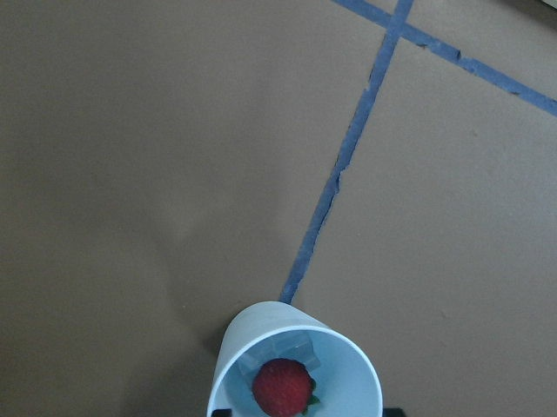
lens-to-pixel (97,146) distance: 23 centimeters.
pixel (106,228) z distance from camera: 24 centimeters.
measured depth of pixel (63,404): 23 centimeters.
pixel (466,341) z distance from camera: 28 centimeters.
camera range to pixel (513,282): 28 centimeters.
